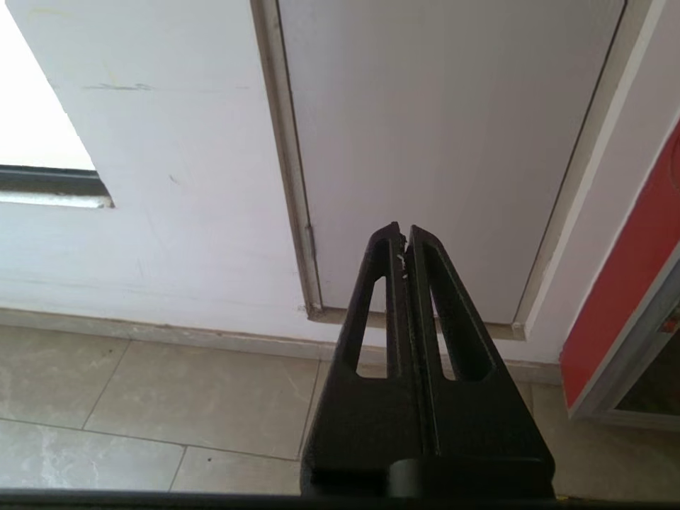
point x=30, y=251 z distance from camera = 116.4 cm
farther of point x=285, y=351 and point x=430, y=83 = Point x=285, y=351
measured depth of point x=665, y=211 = 66.5 cm
